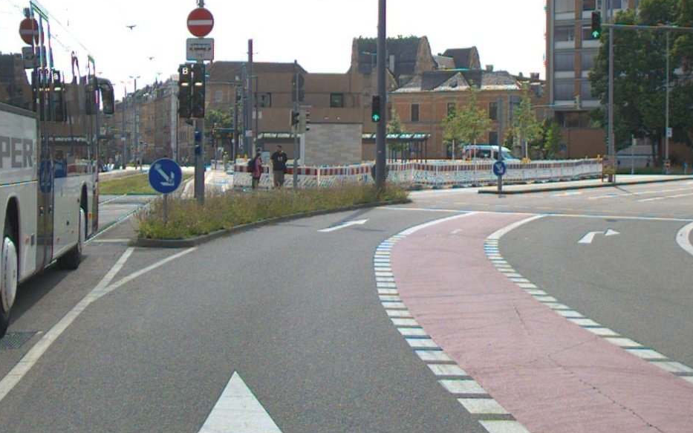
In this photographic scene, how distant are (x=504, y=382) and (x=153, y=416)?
2.70 metres

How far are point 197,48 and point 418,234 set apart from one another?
5878 mm

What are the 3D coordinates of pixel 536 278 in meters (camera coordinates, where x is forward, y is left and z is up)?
(16.49, -2.57, -0.81)

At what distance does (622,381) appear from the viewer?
347 inches

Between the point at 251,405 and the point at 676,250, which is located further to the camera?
the point at 676,250

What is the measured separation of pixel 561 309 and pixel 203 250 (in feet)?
27.7

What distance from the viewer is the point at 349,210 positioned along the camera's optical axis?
109 feet

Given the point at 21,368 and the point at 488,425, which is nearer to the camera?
the point at 488,425

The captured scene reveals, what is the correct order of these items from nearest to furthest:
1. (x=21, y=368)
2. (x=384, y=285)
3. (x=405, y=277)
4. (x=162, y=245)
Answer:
(x=21, y=368) → (x=384, y=285) → (x=405, y=277) → (x=162, y=245)

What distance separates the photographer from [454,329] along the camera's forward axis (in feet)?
37.8

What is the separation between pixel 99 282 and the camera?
14.8 m

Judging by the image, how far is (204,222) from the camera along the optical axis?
21.4 meters

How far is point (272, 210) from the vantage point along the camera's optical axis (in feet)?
90.0

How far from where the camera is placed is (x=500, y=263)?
1889cm

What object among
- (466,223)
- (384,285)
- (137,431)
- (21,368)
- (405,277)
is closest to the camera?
(137,431)

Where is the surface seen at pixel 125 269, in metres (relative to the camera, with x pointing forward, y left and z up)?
(16.37, 3.02, -0.70)

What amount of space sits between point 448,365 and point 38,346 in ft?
10.7

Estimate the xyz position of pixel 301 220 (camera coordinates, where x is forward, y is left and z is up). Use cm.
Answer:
(2846, 107, -10)

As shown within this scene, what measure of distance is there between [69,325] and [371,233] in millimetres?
14035

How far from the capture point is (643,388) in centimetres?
858

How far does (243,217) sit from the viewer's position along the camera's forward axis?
25.3 m

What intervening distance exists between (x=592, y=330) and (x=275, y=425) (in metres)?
5.21

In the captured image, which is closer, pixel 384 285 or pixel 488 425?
pixel 488 425
